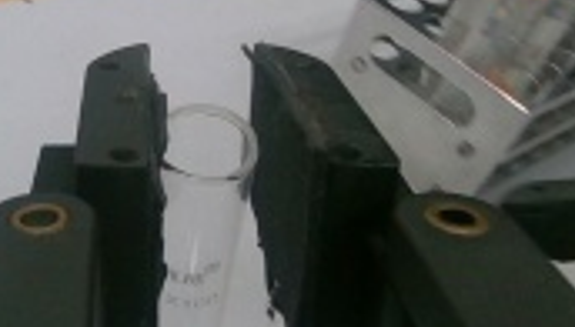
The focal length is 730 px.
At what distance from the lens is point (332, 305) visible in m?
0.09

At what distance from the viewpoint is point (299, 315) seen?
91 millimetres

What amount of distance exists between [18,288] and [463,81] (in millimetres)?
327

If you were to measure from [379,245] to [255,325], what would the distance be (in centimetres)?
23.0

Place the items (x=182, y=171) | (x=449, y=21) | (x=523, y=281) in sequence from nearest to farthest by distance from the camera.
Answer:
(x=523, y=281) → (x=182, y=171) → (x=449, y=21)

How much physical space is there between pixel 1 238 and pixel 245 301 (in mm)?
253

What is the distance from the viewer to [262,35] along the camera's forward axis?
469mm

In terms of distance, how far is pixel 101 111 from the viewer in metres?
0.09

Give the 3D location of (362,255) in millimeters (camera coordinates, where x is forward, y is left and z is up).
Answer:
(87, -8, -10)

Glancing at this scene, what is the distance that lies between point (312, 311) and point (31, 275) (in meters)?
0.04

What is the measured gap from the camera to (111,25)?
0.43 m

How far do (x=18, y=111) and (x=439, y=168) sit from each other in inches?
8.42

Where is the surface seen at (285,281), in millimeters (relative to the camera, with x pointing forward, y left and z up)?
(95, 1, -15)

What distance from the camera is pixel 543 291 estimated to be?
0.225 feet

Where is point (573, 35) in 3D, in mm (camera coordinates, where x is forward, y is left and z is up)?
(419, -147, 69)

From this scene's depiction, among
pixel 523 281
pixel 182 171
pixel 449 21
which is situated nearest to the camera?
pixel 523 281

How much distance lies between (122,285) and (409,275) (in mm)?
32

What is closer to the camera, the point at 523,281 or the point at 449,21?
the point at 523,281

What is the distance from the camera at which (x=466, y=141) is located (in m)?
0.37

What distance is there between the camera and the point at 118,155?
82 mm

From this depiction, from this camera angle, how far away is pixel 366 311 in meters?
0.09

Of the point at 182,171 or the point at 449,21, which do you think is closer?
the point at 182,171

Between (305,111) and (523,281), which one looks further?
(305,111)
